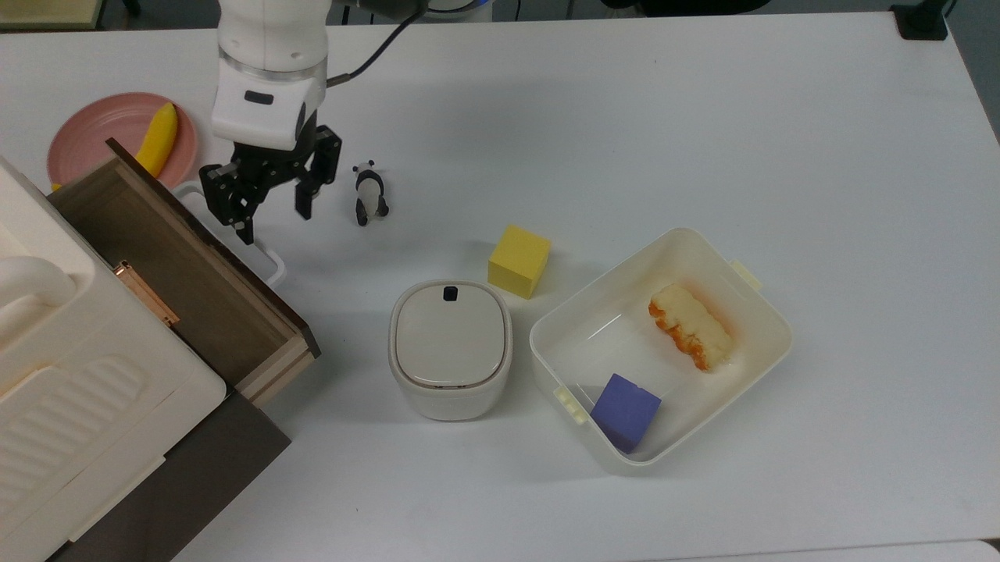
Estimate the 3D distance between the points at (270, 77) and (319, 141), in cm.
14.4
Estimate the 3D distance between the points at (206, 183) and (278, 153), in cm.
7.8
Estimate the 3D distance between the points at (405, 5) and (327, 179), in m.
0.21
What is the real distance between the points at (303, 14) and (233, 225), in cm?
26.5
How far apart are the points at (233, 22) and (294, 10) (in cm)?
5.2
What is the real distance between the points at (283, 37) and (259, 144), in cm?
8.4
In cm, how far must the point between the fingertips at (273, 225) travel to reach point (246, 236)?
4.1
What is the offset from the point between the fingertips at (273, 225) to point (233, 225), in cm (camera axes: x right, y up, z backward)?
-2.9, -0.4, 3.8
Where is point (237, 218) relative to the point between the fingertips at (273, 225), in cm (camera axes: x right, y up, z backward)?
-1.7, 0.2, 5.9
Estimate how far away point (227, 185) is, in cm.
64.4
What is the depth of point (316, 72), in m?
0.57
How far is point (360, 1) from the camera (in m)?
0.60
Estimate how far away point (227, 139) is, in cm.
54.6
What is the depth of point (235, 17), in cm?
51.9
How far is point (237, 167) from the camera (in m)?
0.64
